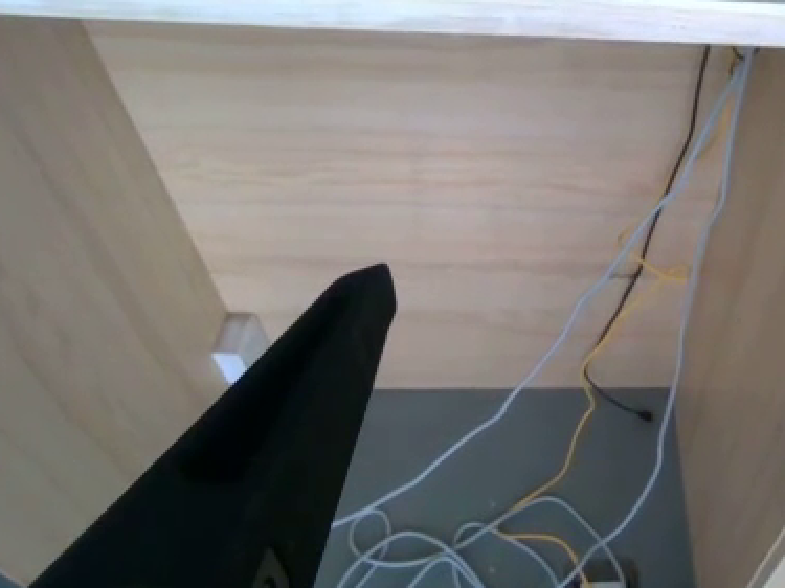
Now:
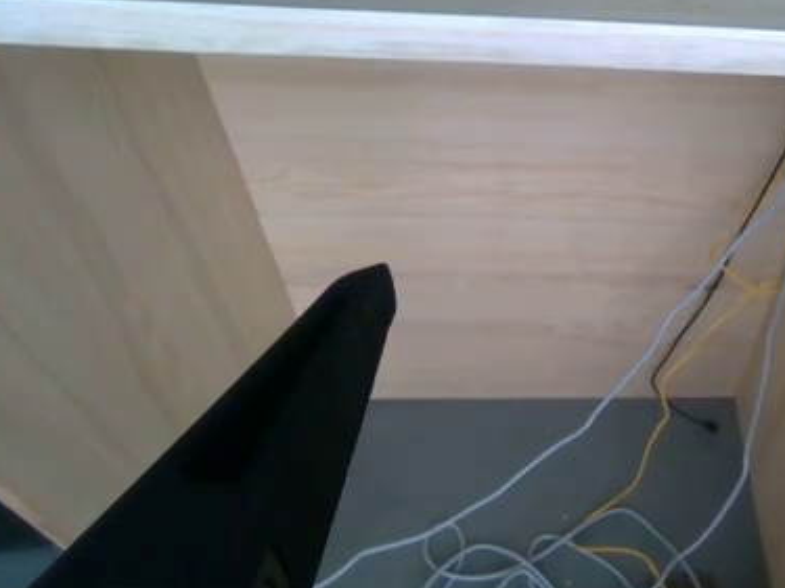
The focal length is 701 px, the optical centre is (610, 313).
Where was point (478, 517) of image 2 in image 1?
[401, 504]
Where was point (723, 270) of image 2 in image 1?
[641, 259]
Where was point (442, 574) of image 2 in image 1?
[365, 560]
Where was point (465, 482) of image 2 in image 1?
[396, 470]
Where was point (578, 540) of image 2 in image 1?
[503, 528]
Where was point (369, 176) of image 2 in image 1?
[279, 164]
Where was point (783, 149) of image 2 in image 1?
[688, 135]
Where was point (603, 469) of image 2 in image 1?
[534, 458]
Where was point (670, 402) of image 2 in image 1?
[600, 392]
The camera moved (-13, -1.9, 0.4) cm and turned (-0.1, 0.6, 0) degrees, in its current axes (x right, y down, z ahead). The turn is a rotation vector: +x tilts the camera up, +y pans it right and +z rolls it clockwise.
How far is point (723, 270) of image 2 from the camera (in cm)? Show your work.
Match in image 1: (641, 259)
Lens distortion: small
Corrected for the turn = (641, 259) rotated by (0.1, -0.6, 0) degrees = (634, 258)
Disparity in x = 634 - 723 = -89 px
Pixels from centre = 634 - 610 = 24 px
Depth = (focal length * move right - pixels from centre * move ahead) / disparity = (701 * (-13) - 24 * 0.4) / (-89) = (-9113 - 9.6) / (-89) = -9122.6 / (-89) = 102.5 cm
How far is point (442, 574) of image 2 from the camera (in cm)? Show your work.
Match in image 1: (365, 560)
Lens distortion: small
Corrected for the turn = (365, 560) rotated by (0.1, -0.6, 0) degrees = (357, 560)
Disparity in x = 357 - 442 = -85 px
Pixels from centre = 357 - 610 = -253 px
Depth = (focal length * move right - pixels from centre * move ahead) / disparity = (701 * (-13) - (-253) * 0.4) / (-85) = (-9113 - (-101.2)) / (-85) = -9011.8 / (-85) = 106.0 cm
